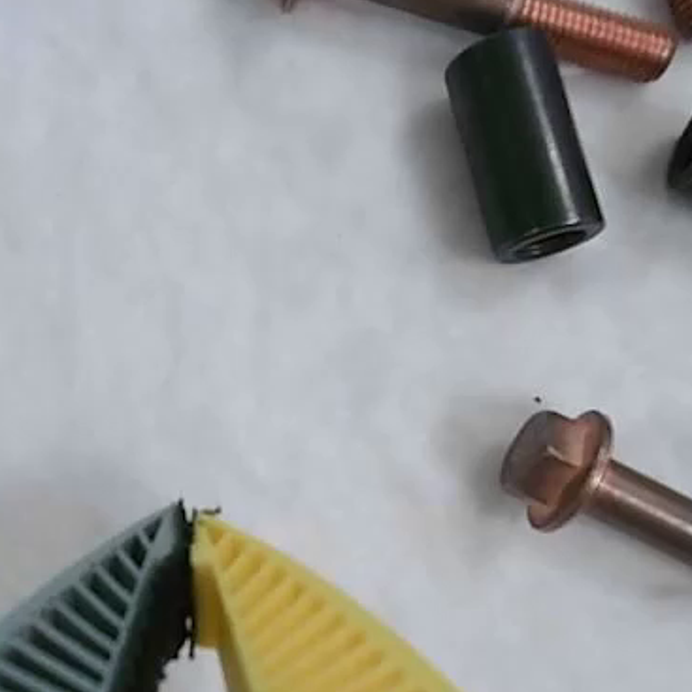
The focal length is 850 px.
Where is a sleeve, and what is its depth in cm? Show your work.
Position in the image: (523, 144)
Endpoints: (487, 36), (553, 253)
Apparent size = √((553 − 487)² + (253 − 36)²) = 227 px
Real size ≈ 3.5 cm
Distance = focal length × real size ÷ apparent size = 850 × 3.5 ÷ 227 = 13.1 cm
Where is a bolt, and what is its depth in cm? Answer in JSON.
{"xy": [670, 527], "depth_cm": 12.4}
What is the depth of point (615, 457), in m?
0.136
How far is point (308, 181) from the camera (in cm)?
14.5
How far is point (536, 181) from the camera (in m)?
0.129
